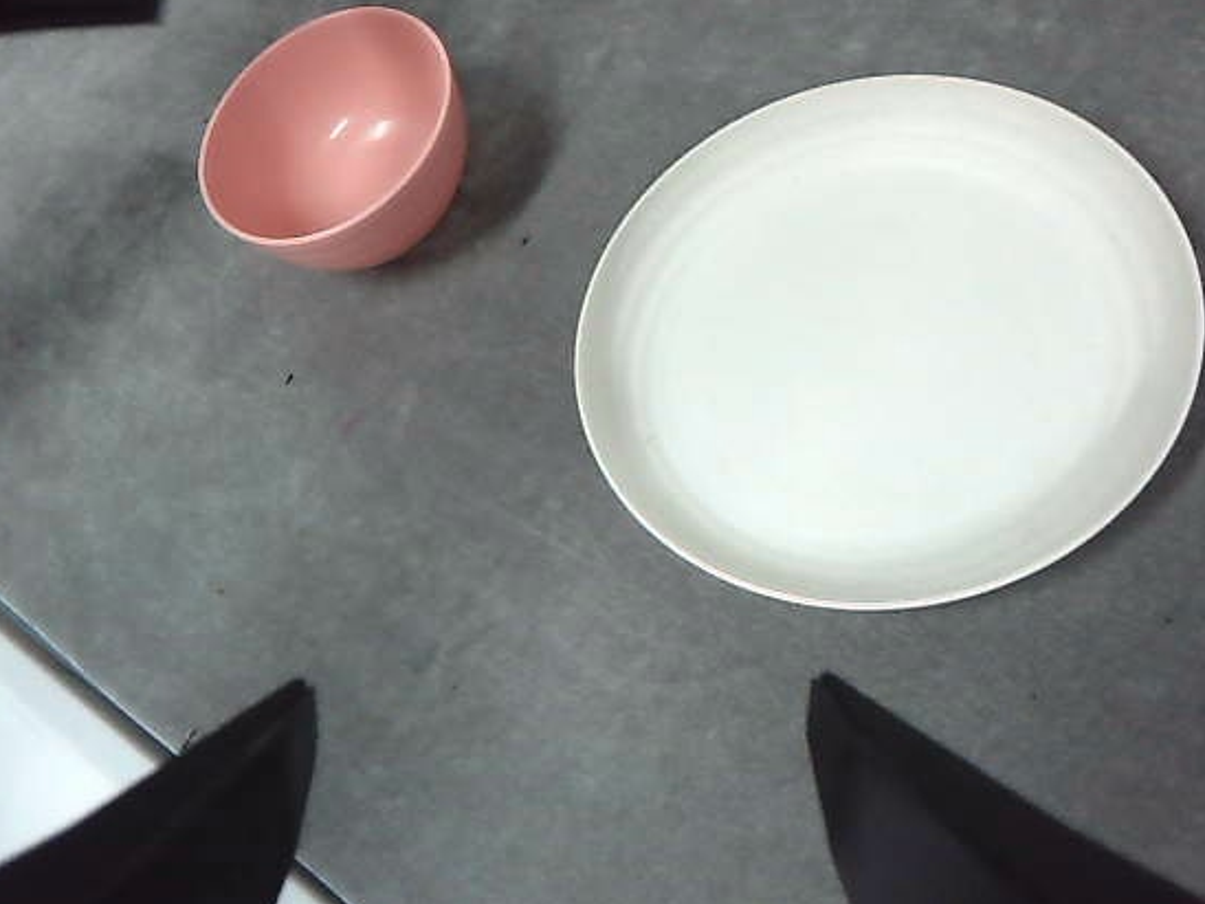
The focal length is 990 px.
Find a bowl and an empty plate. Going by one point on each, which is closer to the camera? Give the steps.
Bowl: pixel (333, 139), depth ≈ 47.2 cm
Empty plate: pixel (893, 337), depth ≈ 35.2 cm
Compare the depths: 35.2 < 47.2
Answer: empty plate
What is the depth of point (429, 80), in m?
0.431
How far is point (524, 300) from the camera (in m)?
0.418
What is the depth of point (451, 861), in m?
0.339
